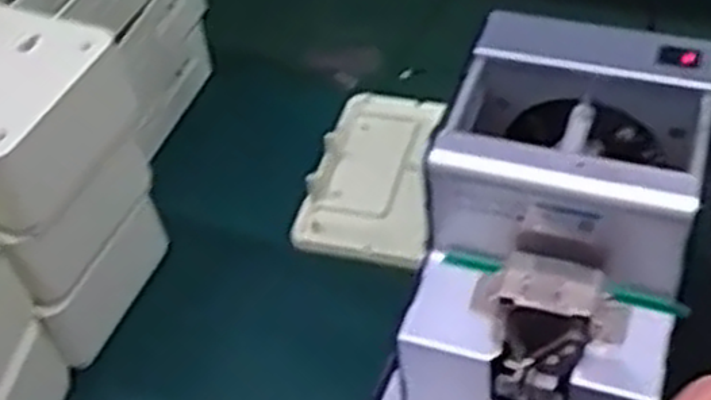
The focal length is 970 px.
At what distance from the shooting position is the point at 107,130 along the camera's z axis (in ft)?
1.68

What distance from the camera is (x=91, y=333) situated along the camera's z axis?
1.842ft

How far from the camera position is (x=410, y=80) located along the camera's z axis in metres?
0.69

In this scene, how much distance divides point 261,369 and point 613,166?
0.30 metres

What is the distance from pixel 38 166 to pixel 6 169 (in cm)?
1.5

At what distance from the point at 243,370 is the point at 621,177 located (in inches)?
12.26

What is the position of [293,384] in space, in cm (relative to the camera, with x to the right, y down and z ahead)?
(-4.0, 11.9, 64.3)

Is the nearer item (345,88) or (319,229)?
(319,229)

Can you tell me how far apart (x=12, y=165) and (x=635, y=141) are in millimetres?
317

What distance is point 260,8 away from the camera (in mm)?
782

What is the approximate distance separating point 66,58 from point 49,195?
7.2 centimetres

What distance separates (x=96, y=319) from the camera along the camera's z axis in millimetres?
564

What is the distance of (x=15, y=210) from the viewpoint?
1.568ft

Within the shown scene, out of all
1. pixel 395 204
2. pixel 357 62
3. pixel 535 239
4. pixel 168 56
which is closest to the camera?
pixel 535 239

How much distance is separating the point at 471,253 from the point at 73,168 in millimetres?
204

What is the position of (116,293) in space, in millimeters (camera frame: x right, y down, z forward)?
(-140, 54, 576)

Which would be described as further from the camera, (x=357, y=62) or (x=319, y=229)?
(x=357, y=62)

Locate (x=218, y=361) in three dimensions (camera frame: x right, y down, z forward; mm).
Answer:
(-91, 106, 655)

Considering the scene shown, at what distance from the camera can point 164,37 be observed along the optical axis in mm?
663

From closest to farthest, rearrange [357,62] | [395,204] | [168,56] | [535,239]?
[535,239], [395,204], [168,56], [357,62]

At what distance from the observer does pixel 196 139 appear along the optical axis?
0.71 m

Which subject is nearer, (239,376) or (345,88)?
(239,376)

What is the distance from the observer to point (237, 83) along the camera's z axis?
0.74 m
